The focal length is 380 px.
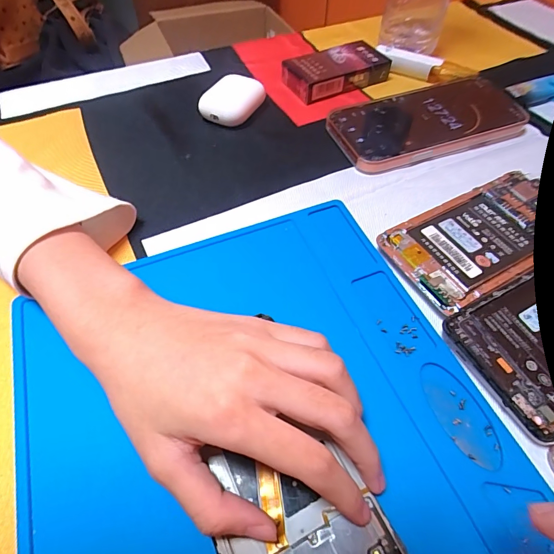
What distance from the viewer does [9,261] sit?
20.2cm

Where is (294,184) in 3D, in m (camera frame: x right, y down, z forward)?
(0.014, -0.073, 0.298)

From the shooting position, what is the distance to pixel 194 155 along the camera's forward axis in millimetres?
319

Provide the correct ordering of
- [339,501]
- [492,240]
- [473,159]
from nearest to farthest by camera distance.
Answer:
1. [339,501]
2. [492,240]
3. [473,159]

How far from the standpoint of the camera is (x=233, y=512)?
15.4 centimetres

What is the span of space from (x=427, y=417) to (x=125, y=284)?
173 millimetres

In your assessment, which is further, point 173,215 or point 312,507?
point 173,215

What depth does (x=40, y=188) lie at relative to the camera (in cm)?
23.7

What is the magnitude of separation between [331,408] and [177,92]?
348mm

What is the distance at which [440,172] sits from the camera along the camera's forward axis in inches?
12.07

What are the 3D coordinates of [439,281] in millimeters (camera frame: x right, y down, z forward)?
(100, 3, 233)

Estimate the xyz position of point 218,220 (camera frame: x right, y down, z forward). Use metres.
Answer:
(-0.044, -0.042, 0.282)

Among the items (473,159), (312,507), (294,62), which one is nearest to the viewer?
(312,507)

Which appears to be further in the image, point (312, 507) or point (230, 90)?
point (230, 90)

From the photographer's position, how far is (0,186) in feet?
0.76

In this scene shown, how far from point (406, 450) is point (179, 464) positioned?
10.9 centimetres

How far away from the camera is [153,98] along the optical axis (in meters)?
0.37

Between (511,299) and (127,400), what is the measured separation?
0.22 meters

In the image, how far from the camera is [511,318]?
0.22 meters

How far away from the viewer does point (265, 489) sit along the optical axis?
175mm

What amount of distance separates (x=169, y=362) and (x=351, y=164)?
223 mm

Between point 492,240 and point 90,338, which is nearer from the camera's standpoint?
point 90,338

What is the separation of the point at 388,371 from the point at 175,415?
0.387 feet
